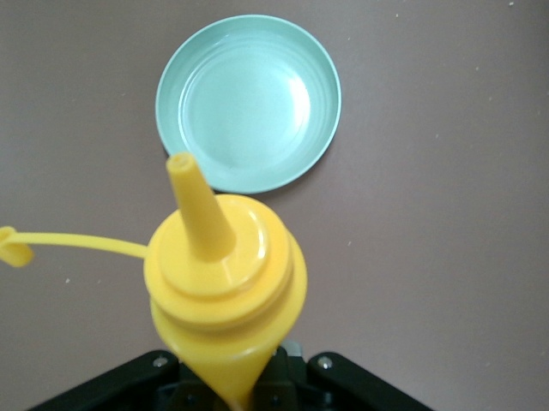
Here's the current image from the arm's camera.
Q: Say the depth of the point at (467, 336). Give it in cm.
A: 33.0 cm
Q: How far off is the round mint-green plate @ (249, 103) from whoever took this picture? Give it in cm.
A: 37.2 cm
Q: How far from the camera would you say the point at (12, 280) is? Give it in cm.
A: 37.4 cm
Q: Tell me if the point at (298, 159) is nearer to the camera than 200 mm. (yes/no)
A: no
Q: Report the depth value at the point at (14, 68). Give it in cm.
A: 40.6 cm
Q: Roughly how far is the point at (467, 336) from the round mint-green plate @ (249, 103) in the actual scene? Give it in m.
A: 0.334 m
